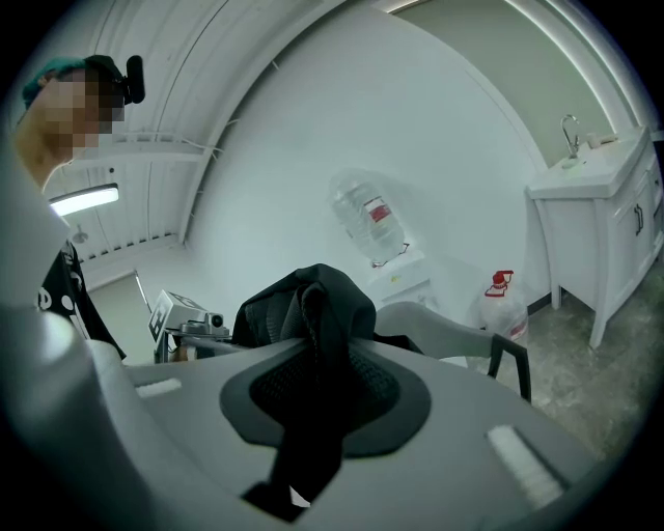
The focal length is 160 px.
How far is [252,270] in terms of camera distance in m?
1.669

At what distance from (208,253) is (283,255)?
1.637 m

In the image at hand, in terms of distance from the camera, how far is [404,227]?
898 millimetres

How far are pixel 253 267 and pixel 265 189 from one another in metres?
0.838

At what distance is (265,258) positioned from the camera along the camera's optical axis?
1.525 meters

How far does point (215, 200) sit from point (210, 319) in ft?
7.175

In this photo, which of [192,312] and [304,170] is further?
[304,170]

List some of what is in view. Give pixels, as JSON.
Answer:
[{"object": "bag", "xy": [312, 383]}]

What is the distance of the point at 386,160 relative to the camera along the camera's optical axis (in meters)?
0.830

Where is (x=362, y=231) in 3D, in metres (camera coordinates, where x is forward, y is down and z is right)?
(0.756, -0.157, 0.156)

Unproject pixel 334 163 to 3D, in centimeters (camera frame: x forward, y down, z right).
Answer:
(97.0, -68.7, 2.6)

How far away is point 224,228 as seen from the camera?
1.729m

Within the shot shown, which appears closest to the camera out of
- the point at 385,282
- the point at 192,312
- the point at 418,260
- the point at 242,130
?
the point at 192,312

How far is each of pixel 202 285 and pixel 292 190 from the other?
2.677 m

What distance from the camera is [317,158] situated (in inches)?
39.64

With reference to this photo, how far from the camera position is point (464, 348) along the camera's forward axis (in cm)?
41.2

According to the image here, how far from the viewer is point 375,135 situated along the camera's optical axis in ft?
2.650

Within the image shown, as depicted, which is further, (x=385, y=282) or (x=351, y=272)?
(x=351, y=272)
